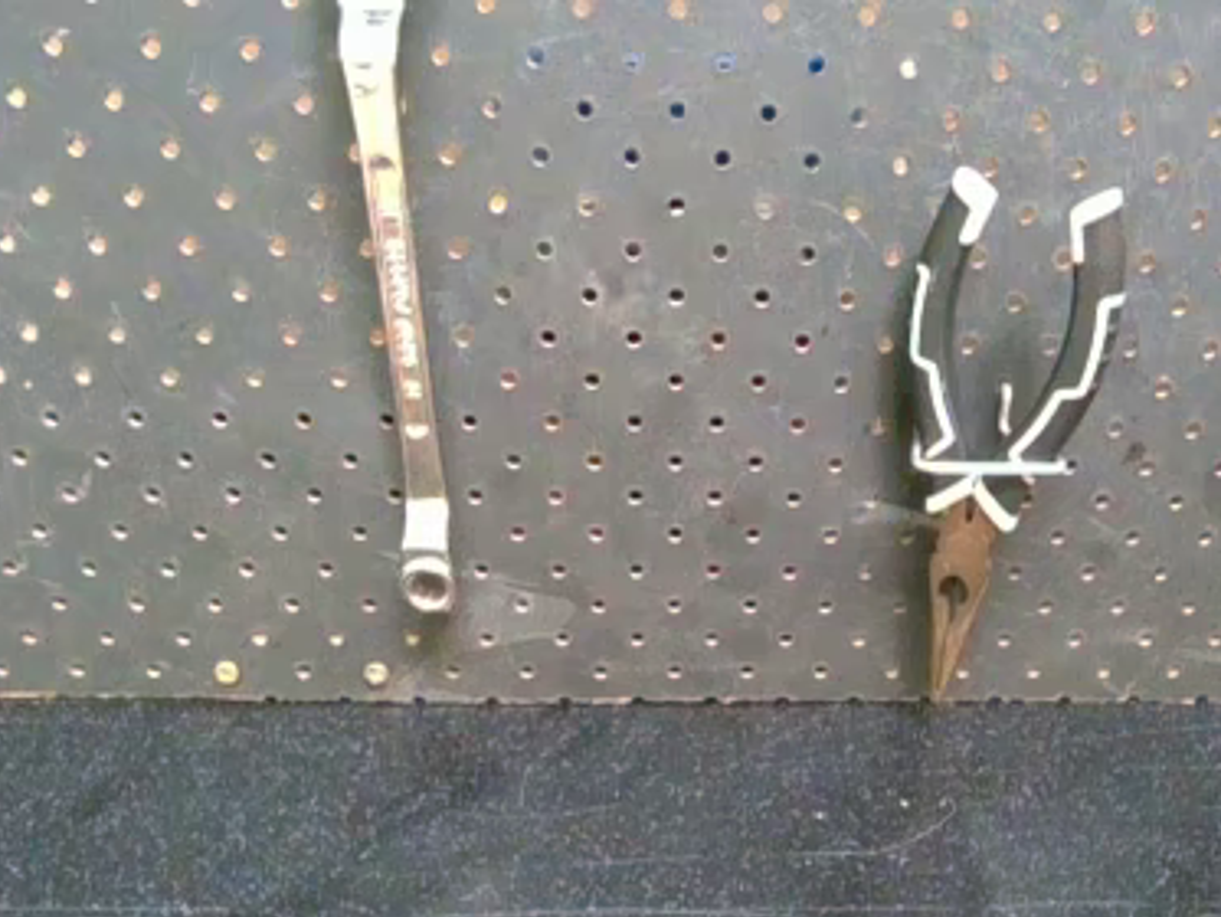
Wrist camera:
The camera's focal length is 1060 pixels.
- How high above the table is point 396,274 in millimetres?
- 148mm.
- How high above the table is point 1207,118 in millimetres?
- 194mm.
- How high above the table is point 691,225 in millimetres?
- 162mm.
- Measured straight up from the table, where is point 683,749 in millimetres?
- 0mm.
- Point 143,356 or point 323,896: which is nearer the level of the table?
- Point 323,896.
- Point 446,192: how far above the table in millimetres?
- 169mm.
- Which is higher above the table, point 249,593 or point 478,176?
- Point 478,176.
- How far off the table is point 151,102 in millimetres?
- 191mm.
